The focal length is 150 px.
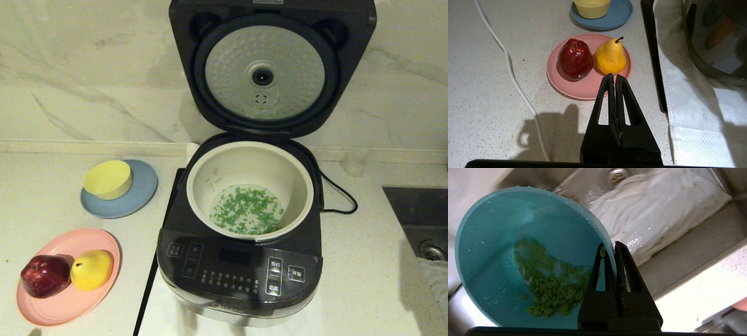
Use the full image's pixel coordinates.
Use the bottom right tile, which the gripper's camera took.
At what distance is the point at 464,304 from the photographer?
0.388 meters

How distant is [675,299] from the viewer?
1.077 feet

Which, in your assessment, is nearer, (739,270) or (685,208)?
(739,270)

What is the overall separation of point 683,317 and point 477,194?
549mm

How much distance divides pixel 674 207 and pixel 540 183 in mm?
411

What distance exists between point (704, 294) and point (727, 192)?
0.361 m

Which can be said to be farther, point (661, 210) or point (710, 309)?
point (661, 210)

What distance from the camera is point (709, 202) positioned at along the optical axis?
474 mm

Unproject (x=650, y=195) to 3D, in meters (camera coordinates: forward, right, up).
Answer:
(0.483, 0.169, 0.184)

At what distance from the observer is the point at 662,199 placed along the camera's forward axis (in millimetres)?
481

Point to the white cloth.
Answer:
[653,217]

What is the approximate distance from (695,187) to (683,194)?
0.136ft

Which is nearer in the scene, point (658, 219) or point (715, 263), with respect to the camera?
point (715, 263)

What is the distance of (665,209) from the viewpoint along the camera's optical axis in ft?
1.597

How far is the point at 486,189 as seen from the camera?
1.133 feet

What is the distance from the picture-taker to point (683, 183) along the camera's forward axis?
0.470 metres

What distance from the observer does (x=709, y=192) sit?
47.0cm

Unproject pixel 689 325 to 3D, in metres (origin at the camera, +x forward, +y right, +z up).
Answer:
(0.334, 0.204, -0.164)
